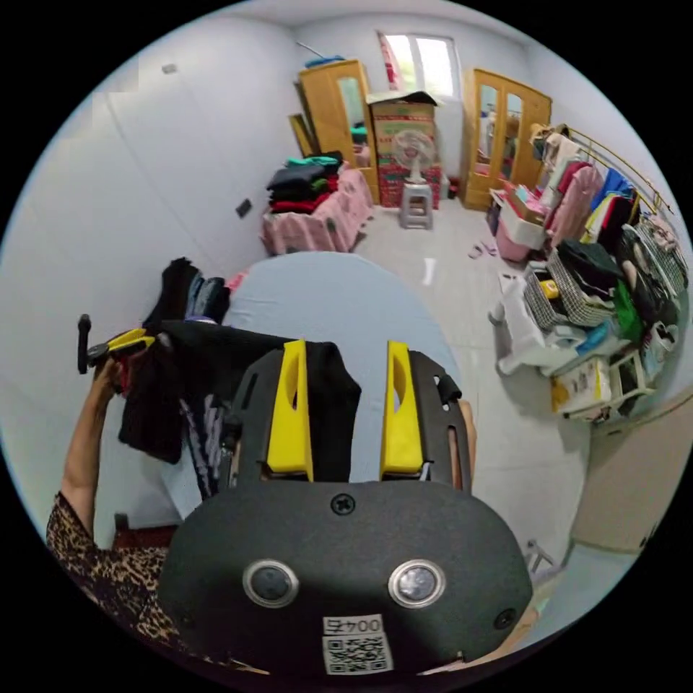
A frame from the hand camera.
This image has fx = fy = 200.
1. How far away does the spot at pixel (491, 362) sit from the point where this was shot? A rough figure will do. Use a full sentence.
The spot at pixel (491, 362) has a depth from the camera of 52 in.
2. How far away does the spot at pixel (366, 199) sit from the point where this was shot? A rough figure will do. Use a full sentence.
The spot at pixel (366, 199) has a depth from the camera of 82 in.
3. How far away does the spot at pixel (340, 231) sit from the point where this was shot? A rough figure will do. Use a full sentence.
The spot at pixel (340, 231) has a depth from the camera of 70 in.
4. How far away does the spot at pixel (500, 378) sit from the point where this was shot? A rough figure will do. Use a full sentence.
The spot at pixel (500, 378) has a depth from the camera of 49 in.
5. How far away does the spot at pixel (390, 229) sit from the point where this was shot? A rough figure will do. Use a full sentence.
The spot at pixel (390, 229) has a depth from the camera of 87 in.
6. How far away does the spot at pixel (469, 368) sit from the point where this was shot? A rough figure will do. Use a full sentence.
The spot at pixel (469, 368) has a depth from the camera of 53 in.
